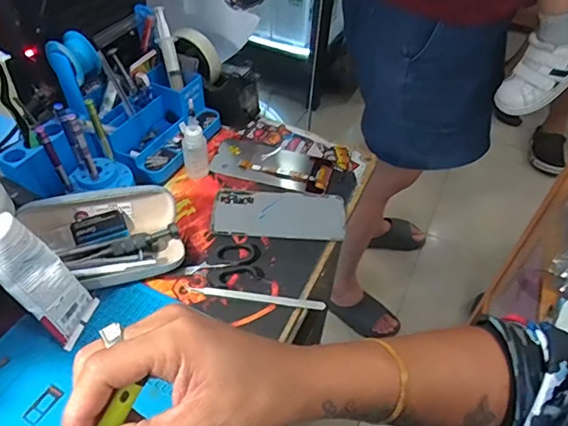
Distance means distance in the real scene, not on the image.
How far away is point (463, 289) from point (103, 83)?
3.555ft

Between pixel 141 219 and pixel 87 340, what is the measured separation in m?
0.14

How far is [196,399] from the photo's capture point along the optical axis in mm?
243

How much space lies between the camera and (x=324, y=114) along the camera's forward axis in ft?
6.83

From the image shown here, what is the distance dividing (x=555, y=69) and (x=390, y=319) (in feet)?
2.49

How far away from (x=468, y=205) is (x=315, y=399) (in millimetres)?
1499

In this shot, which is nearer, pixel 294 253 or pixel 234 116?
pixel 294 253

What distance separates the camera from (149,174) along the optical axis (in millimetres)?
603

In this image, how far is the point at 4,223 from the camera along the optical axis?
1.293 ft

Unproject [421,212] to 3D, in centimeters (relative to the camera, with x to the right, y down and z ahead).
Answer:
(47.3, -0.1, 167.8)

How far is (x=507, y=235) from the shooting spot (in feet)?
5.34

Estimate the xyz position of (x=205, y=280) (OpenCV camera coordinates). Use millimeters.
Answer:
(-85, 73, 526)

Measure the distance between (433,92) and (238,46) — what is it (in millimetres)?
312

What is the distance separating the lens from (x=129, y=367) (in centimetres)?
23.7

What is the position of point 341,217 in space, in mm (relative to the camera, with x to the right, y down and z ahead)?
(71, 6, 601)

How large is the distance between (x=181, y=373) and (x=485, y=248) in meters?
1.59

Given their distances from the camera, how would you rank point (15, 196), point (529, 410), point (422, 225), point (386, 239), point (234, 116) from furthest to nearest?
point (422, 225), point (386, 239), point (234, 116), point (15, 196), point (529, 410)

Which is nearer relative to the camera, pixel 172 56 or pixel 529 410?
pixel 529 410

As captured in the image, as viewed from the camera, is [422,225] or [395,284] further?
[422,225]

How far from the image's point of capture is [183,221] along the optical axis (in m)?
0.58

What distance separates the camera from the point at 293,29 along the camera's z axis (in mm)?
1874

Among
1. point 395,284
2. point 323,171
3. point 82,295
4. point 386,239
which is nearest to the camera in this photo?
point 82,295

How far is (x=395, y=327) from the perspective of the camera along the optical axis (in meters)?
1.27
